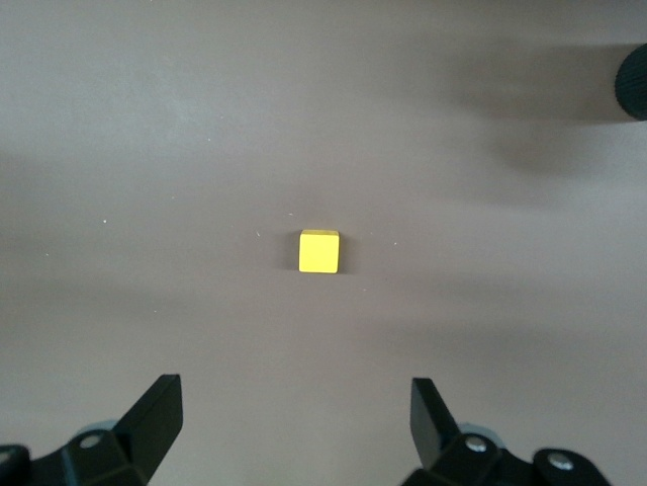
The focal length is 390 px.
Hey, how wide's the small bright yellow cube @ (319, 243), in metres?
0.049
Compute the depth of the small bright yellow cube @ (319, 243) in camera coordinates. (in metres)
0.496
